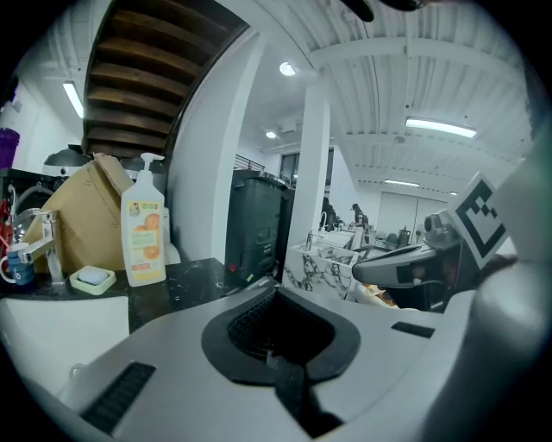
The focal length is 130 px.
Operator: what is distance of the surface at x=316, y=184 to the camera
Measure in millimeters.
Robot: About 1178 millimeters.
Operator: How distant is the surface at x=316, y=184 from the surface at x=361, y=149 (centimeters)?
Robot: Estimated: 254.7 centimeters.
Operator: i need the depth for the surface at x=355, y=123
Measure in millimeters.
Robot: Somewhere near 1838 millimeters.
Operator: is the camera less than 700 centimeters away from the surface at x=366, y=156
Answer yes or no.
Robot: yes
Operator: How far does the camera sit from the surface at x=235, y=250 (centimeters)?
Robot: The surface at x=235, y=250 sits about 93.8 centimeters away.
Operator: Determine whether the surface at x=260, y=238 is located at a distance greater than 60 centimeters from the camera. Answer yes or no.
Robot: yes
